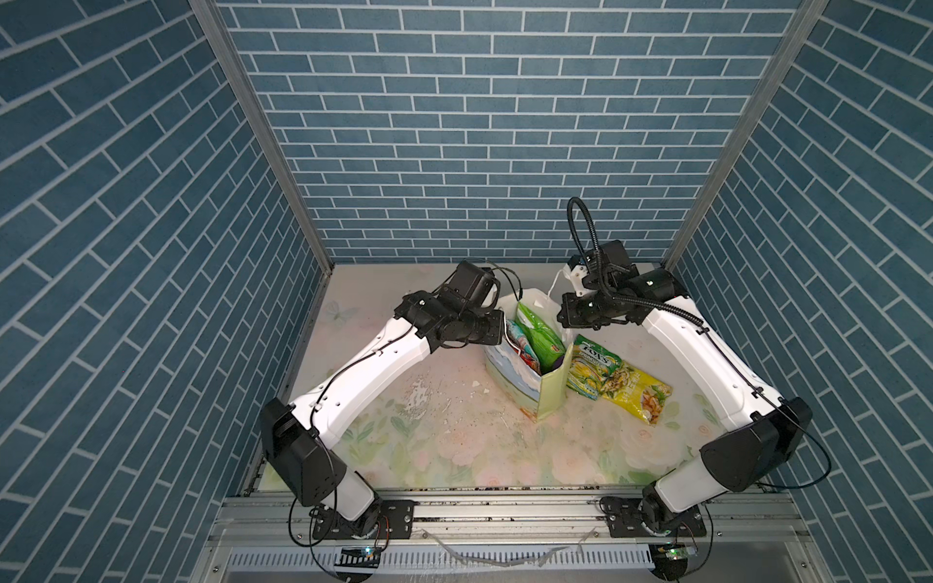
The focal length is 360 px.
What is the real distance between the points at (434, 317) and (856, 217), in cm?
76.6
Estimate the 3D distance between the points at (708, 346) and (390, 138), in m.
0.850
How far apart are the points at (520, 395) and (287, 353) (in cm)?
70.2
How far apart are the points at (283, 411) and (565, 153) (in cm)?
87.7
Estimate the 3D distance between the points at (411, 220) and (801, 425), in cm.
101.0
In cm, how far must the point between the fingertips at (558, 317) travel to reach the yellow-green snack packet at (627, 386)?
29.9
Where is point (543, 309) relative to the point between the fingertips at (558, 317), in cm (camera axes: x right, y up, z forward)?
-2.4, 1.7, 5.5
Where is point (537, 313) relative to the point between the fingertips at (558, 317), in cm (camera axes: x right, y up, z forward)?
-3.3, 0.7, 7.8
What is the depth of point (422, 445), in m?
0.854
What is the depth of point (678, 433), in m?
0.880
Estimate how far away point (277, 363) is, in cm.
98.1
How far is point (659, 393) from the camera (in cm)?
90.9
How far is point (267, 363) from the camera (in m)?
0.938
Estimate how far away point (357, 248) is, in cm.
121.7
